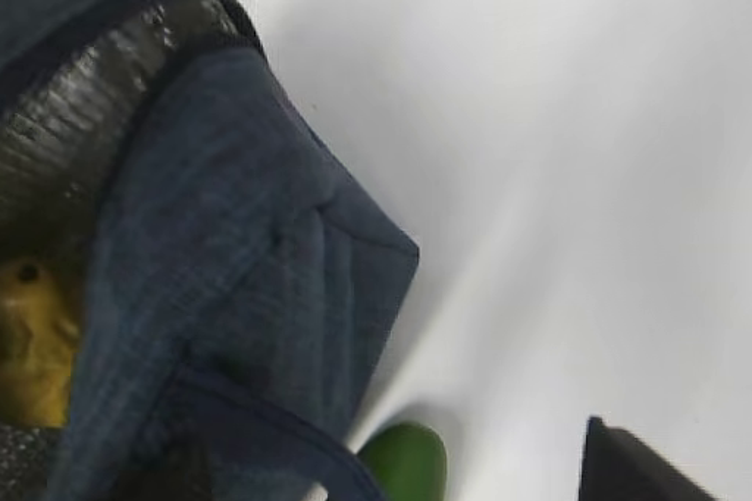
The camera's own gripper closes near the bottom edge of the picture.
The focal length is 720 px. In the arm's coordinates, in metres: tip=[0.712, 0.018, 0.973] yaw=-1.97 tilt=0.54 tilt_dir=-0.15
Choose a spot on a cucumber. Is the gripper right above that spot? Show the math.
Cucumber: pixel (404, 456)
Spot straight below the gripper: (450, 428)
Offset right in the picture ≈ -0.015 m
Offset up in the picture ≈ -0.008 m
Picture right, in the arm's axes = (cos(yaw), sin(yaw)) = (cos(-1.97), sin(-1.97)) = (-0.389, -0.921)
Picture up, in the arm's axes = (-sin(yaw), cos(yaw)) = (0.921, -0.389)
Move = offset right * picture right + offset up * picture up = -0.015 * (-0.389, -0.921) + (-0.008) * (0.921, -0.389) = (-0.002, 0.017) m
New position = tip + move = (0.712, 0.018) + (-0.002, 0.017) = (0.710, 0.035) m
Distance to move = sqrt((-0.002)^2 + 0.017^2) = 0.017 m
Lined up (within 0.02 m)? 0.017 < 0.02, so yes
